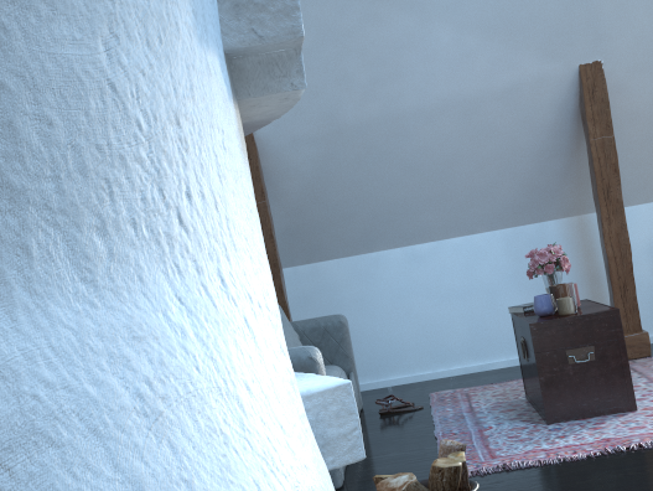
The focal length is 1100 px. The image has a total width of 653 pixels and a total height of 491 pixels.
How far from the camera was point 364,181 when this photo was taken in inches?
290

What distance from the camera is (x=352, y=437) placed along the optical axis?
275 cm

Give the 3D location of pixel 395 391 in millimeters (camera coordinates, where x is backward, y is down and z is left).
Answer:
(-7452, 986, -467)

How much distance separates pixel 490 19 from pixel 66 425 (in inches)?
217

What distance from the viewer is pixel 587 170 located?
743 cm

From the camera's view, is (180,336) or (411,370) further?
(411,370)

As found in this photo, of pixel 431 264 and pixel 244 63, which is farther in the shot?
pixel 431 264

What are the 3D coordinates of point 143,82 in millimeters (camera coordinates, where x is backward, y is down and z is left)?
(-1969, -293, 330)

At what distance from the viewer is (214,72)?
2315 mm

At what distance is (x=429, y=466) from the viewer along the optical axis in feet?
15.6

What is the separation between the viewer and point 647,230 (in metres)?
7.64

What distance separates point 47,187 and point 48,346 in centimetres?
27

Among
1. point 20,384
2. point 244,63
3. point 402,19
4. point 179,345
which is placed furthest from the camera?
point 402,19

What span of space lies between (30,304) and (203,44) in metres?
0.84

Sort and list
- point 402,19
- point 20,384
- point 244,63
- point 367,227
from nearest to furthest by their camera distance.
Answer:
point 20,384 → point 244,63 → point 402,19 → point 367,227

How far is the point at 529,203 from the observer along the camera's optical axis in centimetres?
758

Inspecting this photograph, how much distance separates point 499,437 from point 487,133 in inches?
102

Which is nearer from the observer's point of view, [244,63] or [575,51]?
[244,63]

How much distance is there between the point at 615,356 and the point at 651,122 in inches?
97.3

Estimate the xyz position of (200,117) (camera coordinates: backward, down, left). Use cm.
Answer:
(-217, -25, 25)

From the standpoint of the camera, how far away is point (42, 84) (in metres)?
1.75

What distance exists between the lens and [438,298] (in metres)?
7.74

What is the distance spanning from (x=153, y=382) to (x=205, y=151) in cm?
61
